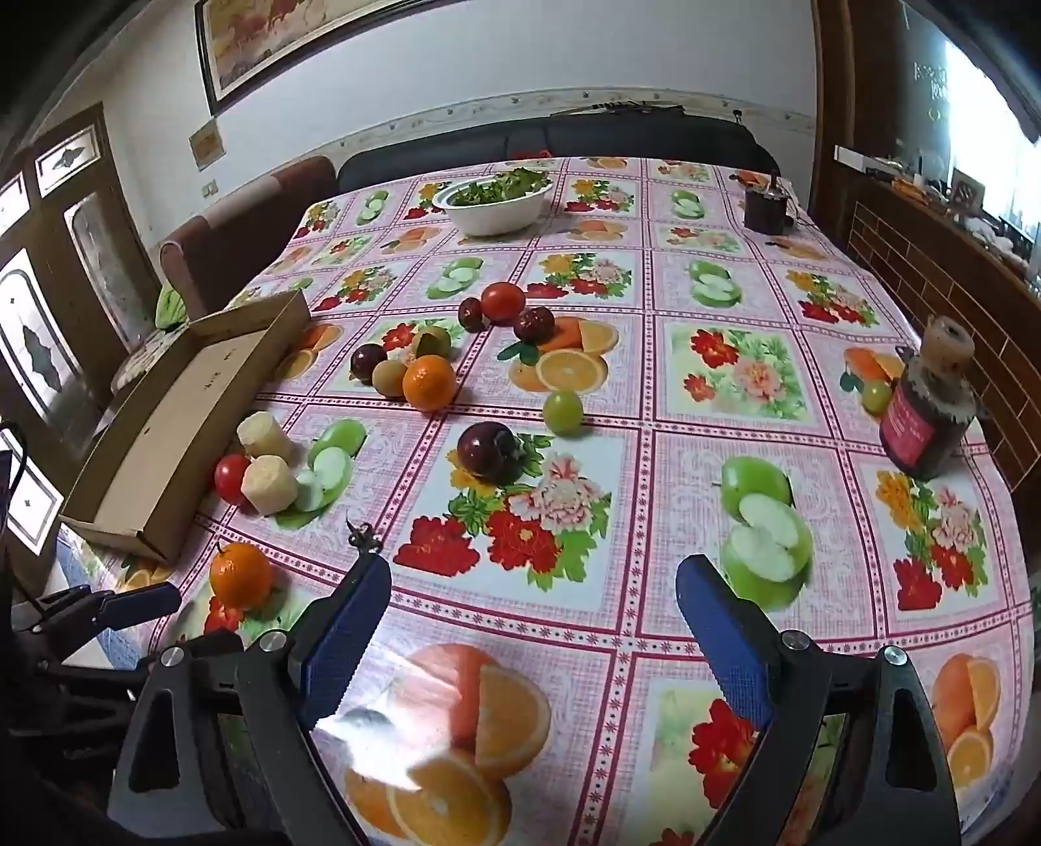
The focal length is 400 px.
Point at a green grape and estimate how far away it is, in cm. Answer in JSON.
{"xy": [561, 409], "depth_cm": 21.3}
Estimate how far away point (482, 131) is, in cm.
123.7
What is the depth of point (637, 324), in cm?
28.2
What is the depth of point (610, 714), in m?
0.120
